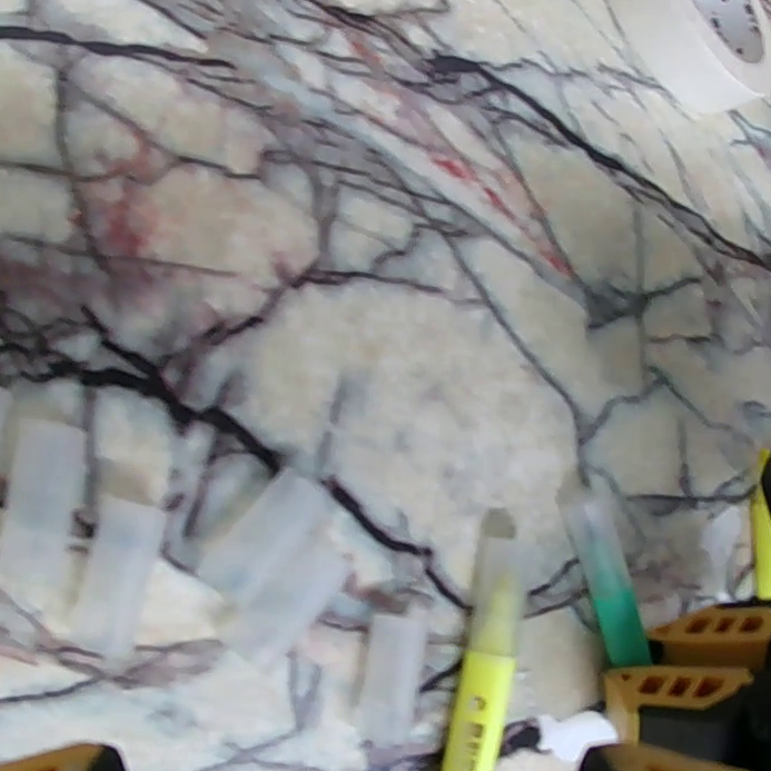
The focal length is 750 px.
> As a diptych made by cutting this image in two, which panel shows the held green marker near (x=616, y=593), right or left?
right
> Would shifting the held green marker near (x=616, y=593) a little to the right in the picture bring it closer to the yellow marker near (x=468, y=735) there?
no
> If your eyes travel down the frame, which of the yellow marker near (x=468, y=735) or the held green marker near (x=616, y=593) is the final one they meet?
the yellow marker
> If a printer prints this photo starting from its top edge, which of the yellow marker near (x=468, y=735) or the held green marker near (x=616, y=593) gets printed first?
the held green marker
